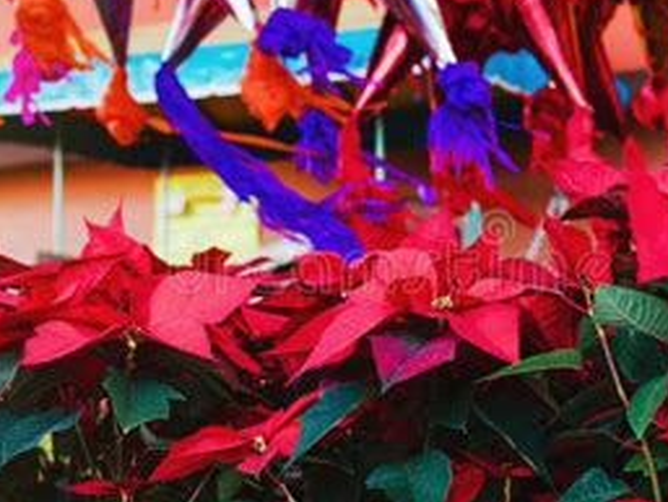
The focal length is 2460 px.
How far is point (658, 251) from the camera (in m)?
2.321
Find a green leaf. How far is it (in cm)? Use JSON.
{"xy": [541, 362], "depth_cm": 234.9}
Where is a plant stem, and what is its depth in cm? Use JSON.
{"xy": [643, 438], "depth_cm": 234.7}
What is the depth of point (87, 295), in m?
2.503
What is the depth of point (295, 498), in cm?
247.0
